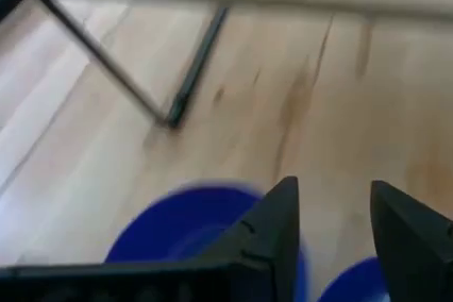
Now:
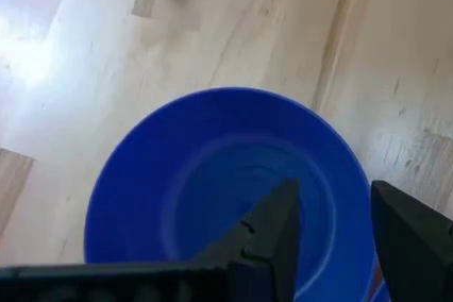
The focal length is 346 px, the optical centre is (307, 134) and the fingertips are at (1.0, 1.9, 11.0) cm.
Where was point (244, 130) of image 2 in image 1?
[216, 220]
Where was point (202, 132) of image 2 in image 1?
[186, 223]
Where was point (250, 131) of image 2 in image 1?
[221, 221]
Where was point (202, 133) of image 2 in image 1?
[186, 224]
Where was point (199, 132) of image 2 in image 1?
[184, 223]
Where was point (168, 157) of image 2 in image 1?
[159, 242]
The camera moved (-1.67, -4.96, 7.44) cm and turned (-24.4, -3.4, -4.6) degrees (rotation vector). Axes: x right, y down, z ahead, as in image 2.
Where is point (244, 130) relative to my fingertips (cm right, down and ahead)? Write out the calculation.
In image 1: (216, 220)
Lens distortion: small
Corrected for the turn = (216, 220) rotated by (24.4, 3.4, 4.6) degrees = (238, 64)
Parallax in y = 64 − 130 = -66 px
Pixels from centre = 64 − 134 = -70 px
Depth = (focal length × move down − pixels from centre × move ahead) ÷ parallax = (346 × (-4.96) − (-70) × 7.44) ÷ (-66) = (-1716.16 − (-520.8)) ÷ (-66) = -1195.36 ÷ (-66) = 18.1 cm
Right of the camera = (x − centre x) × depth ÷ focal length = (244 − 307) × 18.1 ÷ 346 = -3.3 cm
Down from the camera = (y − centre y) × depth ÷ focal length = (130 − 134) × 18.1 ÷ 346 = -0.2 cm
From the fingertips = (right, down, depth) − fingertips = (-3.3, -0.2, 18.1) − (1.0, 1.9, 11.0) = (-4.3, -2.1, 7.1) cm
Would closing now pinch that exact spot? no
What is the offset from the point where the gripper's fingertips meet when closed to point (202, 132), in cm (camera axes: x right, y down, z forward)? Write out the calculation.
In image 1: (186, 223)
Lens distortion: small
Corrected for the turn = (186, 223) rotated by (24.4, 3.4, 4.6) degrees = (209, 64)
Parallax in y = 64 − 132 = -68 px
Pixels from centre = 64 − 134 = -70 px
Depth = (focal length × move down − pixels from centre × move ahead) ÷ parallax = (346 × (-4.96) − (-70) × 7.44) ÷ (-68) = (-1716.16 − (-520.8)) ÷ (-68) = -1195.36 ÷ (-68) = 17.6 cm
Right of the camera = (x − centre x) × depth ÷ focal length = (202 − 307) × 17.6 ÷ 346 = -5.3 cm
Down from the camera = (y − centre y) × depth ÷ focal length = (132 − 134) × 17.6 ÷ 346 = -0.1 cm
From the fingertips = (right, down, depth) − fingertips = (-5.3, -0.1, 17.6) − (1.0, 1.9, 11.0) = (-6.3, -2.0, 6.6) cm
Would closing now pinch that exact spot? no
